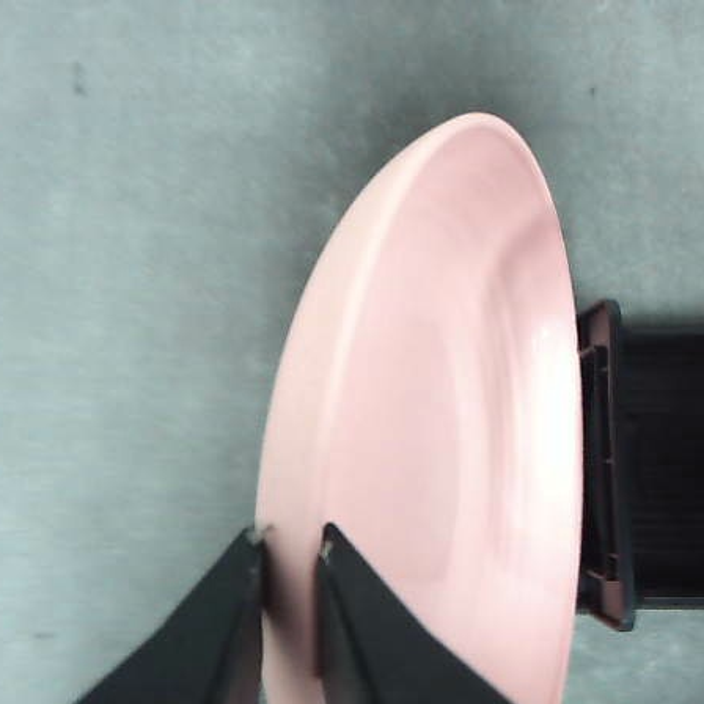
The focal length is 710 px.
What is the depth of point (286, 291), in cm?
32.2
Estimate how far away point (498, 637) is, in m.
0.22
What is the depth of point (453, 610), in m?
0.20
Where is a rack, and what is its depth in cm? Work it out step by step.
Pixel: (696, 462)
Edges: (680, 324), (680, 608)
Span in pixels = 608 - 324 = 284 px
Physical span ≈ 11.2 cm
Distance = focal length · physical span / span in pixels = 710 · 11.2 / 284 = 28.0 cm
